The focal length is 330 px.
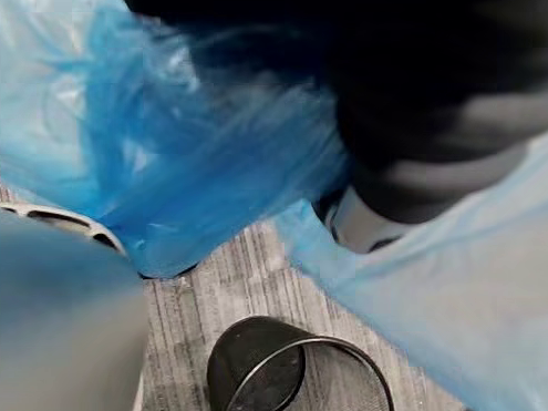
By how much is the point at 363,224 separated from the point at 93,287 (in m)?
0.076

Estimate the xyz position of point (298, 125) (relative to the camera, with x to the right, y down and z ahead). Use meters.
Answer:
(0.006, -0.019, 0.080)

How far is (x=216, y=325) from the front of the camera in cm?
57.6

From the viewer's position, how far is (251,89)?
0.083 meters

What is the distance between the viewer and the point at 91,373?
8.9 centimetres

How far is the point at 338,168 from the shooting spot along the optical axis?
82 mm

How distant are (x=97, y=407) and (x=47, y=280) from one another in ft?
0.121

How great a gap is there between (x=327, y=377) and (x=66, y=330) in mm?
642

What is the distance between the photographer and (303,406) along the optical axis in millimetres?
611

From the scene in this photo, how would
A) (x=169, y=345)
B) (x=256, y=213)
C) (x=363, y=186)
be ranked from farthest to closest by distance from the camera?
(x=169, y=345) → (x=256, y=213) → (x=363, y=186)

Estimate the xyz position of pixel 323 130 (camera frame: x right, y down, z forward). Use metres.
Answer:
(0.012, -0.018, 0.078)

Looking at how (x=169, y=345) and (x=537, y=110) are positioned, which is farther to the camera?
(x=169, y=345)

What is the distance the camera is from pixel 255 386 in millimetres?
587

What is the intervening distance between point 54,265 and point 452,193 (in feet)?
0.312

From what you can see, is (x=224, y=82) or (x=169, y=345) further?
(x=169, y=345)

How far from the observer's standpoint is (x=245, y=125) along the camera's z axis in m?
0.087

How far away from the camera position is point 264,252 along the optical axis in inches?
24.29
